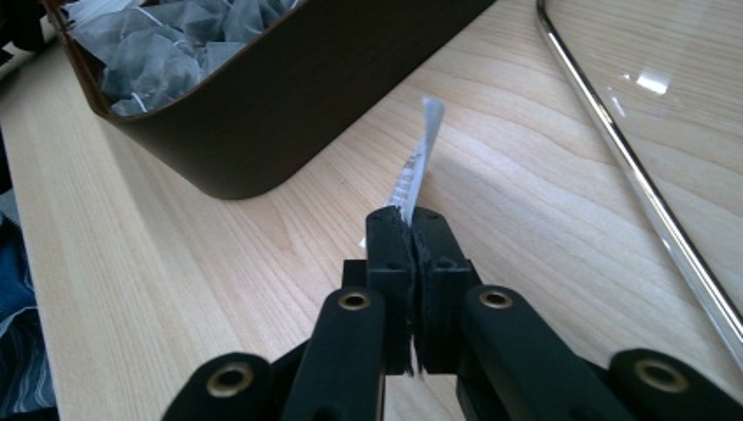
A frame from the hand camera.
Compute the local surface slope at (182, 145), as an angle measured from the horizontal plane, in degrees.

~89 deg.

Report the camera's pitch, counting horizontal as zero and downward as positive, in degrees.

~56 deg.

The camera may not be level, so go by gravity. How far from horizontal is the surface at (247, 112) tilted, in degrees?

~89 deg.

